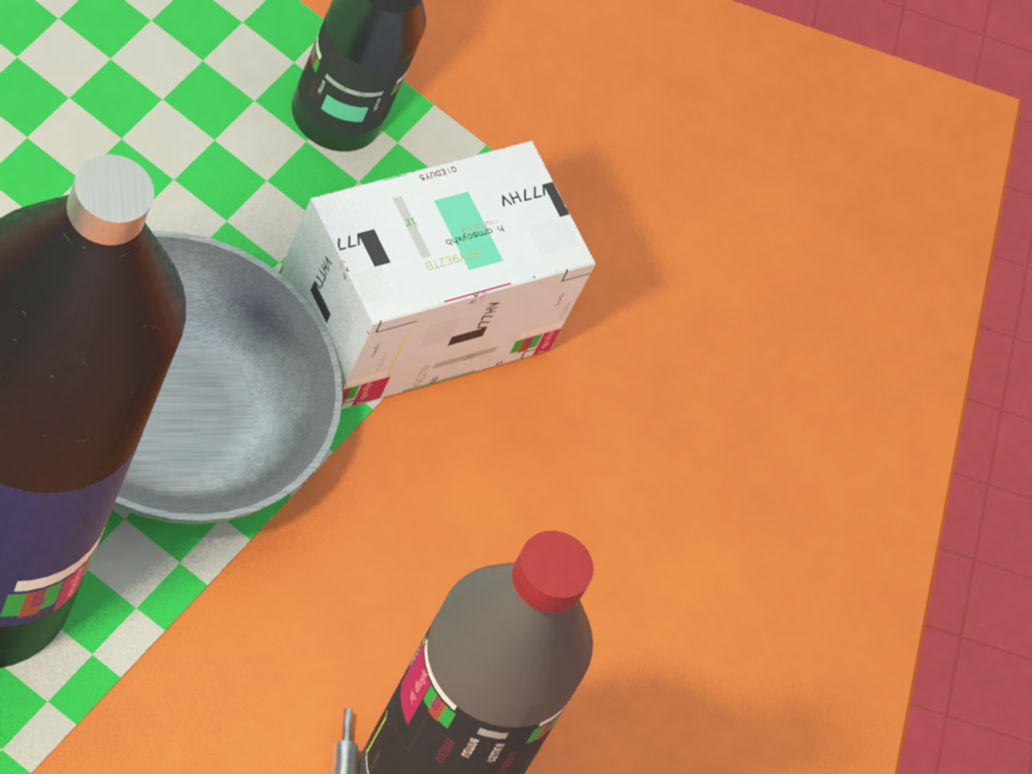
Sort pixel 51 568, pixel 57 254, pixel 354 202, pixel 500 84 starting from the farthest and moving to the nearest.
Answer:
pixel 500 84, pixel 354 202, pixel 51 568, pixel 57 254

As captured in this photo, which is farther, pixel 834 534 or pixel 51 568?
pixel 834 534

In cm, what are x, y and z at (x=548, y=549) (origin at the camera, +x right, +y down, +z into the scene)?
(1.3, 6.4, 186.2)

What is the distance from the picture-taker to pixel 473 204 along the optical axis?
2.08m

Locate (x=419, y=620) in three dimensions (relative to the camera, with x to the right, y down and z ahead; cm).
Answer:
(-4.2, 10.2, 206.3)

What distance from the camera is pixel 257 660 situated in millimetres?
2031

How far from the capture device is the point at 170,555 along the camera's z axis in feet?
6.71

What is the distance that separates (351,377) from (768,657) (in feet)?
0.73

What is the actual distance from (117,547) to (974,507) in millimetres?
1052

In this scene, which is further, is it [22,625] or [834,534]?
[834,534]

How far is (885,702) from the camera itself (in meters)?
2.11

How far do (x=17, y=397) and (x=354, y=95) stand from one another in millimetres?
376

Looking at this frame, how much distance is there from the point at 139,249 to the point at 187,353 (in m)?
0.32

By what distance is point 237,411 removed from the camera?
6.841ft

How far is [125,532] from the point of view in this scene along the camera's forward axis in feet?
6.71

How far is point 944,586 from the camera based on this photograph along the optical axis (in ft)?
9.67

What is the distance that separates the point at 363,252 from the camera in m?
2.06

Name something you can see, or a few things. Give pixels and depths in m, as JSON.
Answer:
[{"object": "plug", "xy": [345, 748], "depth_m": 2.009}]
